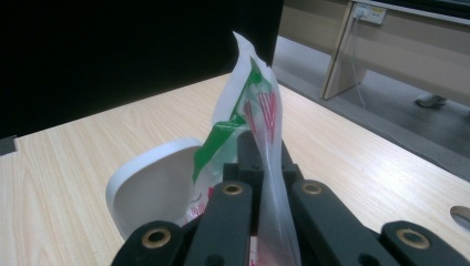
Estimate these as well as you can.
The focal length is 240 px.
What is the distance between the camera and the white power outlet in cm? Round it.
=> 140
